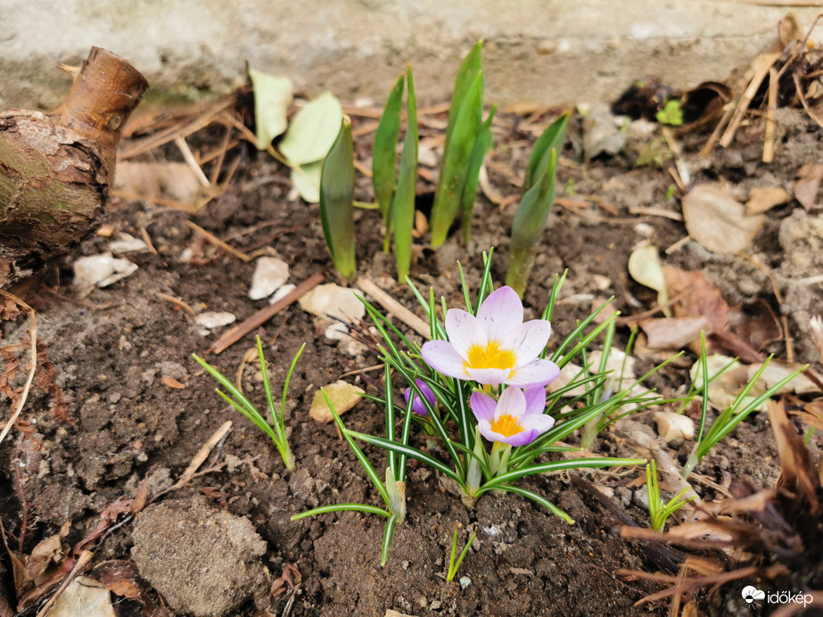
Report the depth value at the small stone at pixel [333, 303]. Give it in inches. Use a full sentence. Looking through the camera, the small stone at pixel [333, 303] is about 15.0 in away.
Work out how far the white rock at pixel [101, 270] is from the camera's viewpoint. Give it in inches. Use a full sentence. The white rock at pixel [101, 270] is at a depth of 14.1 in.
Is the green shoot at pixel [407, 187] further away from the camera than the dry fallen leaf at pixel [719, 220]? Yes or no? No
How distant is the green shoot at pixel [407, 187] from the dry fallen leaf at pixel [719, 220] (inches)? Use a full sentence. The direct distance between the dry fallen leaf at pixel [719, 220] and the green shoot at pixel [407, 187] works out to 7.5 in.
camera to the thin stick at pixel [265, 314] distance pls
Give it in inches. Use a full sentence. The thin stick at pixel [265, 314] lies at roughly 14.7 in from the camera.
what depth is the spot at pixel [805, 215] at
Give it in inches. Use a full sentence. From where the picture was taken, the spot at pixel [805, 215] is about 15.6 in away.
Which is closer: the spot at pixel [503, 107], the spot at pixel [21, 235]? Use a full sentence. Comparing the spot at pixel [503, 107] and the spot at pixel [21, 235], the smaller distance from the camera belongs to the spot at pixel [21, 235].
